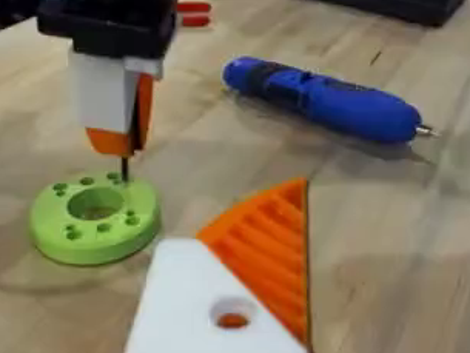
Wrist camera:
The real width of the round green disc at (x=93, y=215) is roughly 8.5 cm.
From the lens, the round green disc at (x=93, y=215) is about 41.6 cm away.
